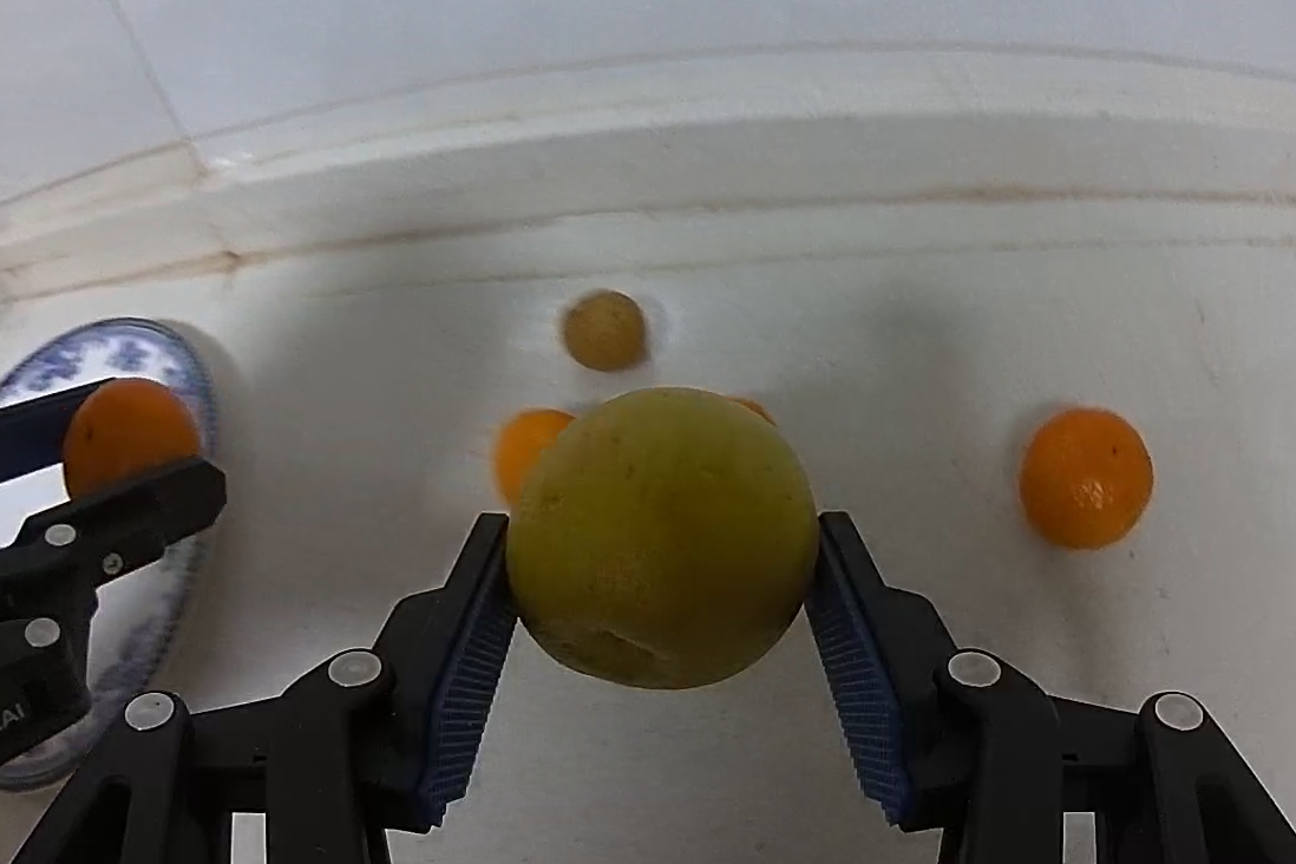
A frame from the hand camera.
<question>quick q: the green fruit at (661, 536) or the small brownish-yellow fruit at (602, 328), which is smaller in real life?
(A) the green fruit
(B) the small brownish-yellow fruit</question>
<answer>B</answer>
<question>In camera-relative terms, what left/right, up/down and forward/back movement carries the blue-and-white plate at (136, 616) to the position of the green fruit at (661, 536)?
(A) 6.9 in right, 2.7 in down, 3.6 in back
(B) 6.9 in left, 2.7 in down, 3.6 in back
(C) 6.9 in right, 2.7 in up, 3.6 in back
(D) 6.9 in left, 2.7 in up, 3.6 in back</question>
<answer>C</answer>
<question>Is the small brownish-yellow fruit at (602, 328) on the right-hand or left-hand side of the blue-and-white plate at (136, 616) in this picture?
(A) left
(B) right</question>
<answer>B</answer>
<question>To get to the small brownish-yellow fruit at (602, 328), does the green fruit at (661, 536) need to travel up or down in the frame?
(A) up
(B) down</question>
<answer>A</answer>
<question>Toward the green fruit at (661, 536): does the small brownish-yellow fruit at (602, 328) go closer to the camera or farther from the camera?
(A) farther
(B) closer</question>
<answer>B</answer>
